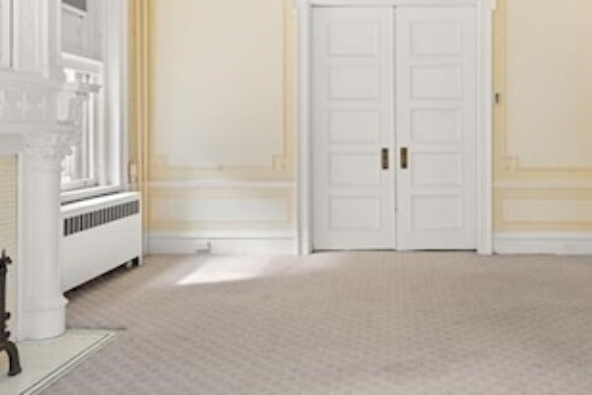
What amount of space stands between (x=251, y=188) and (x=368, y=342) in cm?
248

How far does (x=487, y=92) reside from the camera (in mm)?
4715

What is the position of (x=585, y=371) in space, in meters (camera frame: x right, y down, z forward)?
(1.30, 0.78, 2.43)

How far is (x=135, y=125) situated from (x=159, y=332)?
232cm

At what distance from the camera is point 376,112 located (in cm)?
502

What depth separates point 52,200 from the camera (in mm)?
3271

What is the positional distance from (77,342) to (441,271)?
250 cm

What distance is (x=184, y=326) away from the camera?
339 cm

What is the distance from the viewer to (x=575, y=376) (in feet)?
7.82

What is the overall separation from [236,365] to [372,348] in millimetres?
652

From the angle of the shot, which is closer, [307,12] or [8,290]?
[8,290]

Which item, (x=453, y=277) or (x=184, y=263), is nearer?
(x=453, y=277)

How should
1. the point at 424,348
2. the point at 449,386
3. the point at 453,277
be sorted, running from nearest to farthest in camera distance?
the point at 449,386 → the point at 424,348 → the point at 453,277

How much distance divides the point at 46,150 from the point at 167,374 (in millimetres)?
1354

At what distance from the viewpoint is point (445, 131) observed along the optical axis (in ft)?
16.2

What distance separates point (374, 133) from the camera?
505 centimetres

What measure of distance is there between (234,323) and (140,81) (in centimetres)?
262

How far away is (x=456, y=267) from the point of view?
445 centimetres

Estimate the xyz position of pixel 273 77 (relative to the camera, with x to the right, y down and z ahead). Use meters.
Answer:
(-0.18, -1.08, 5.04)

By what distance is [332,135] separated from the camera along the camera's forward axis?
512 centimetres

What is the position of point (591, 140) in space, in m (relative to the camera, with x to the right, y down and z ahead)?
(2.59, -0.49, 4.58)

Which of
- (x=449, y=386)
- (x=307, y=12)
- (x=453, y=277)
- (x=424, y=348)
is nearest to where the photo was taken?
(x=449, y=386)

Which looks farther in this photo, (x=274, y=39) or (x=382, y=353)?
(x=274, y=39)
